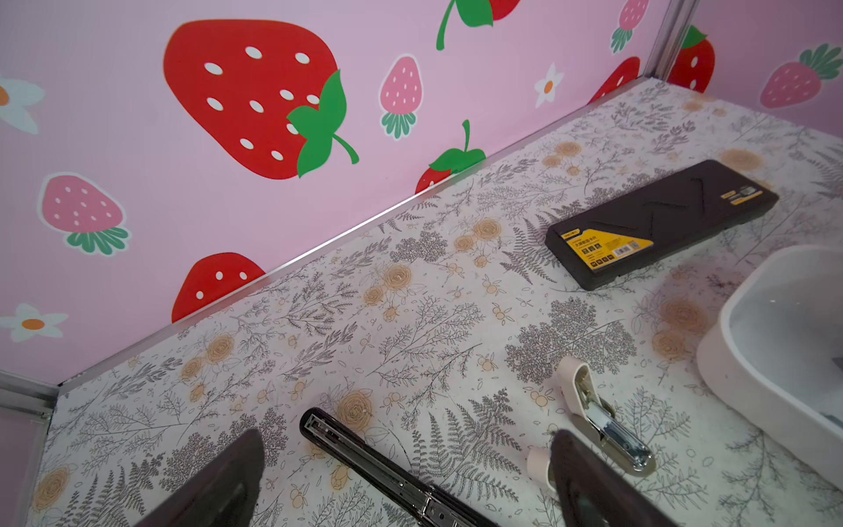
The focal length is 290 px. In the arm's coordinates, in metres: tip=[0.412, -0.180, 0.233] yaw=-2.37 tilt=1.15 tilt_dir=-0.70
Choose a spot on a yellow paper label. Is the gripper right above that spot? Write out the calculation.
Yellow paper label: pixel (601, 247)
Going straight down, the gripper lands at: (461, 498)
Error right in the image ≈ 0.195 m
Error up in the image ≈ 0.221 m
Image right, in the arm's axes = (cos(yaw), sin(yaw)) = (cos(-2.37), sin(-2.37)) = (-0.717, -0.697)
Image up, in the arm's axes = (-sin(yaw), cos(yaw)) = (0.697, -0.717)
Move = error right · image right + error up · image up = 0.195 · (-0.717, -0.697) + 0.221 · (0.697, -0.717) = (0.014, -0.294) m
Target = tip + move = (0.412, -0.180) + (0.014, -0.294) = (0.426, -0.474) m
Distance to move = √(0.014² + (-0.294)²) = 0.294 m
Lined up (within 0.02 m)? 0.294 ≥ 0.02, so no
